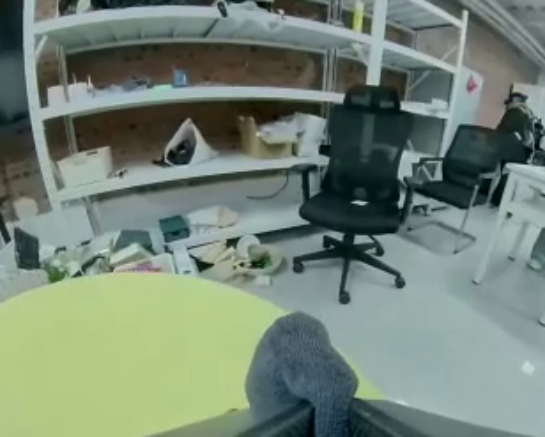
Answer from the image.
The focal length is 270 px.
I'd like the distance from the camera to the spot at pixel column 307, row 149. (Unit: m) Return JSON. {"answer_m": 1.87}
The spot at pixel column 170, row 78 to the spot at pixel column 268, row 167, how far? (Unit: m) Return JSON. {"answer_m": 1.05}
How far off is the spot at pixel column 404, row 98 from whoever took this picture? (Unit: m) Return JSON. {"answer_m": 2.74}
Depth reading at the spot at pixel column 170, row 78? (Unit: m) Return JSON. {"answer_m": 1.97}
Distance from camera to the spot at pixel column 367, row 99 minus distance to the spot at pixel column 400, row 296: what is it? (Unit: m) Return JSON. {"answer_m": 0.21}
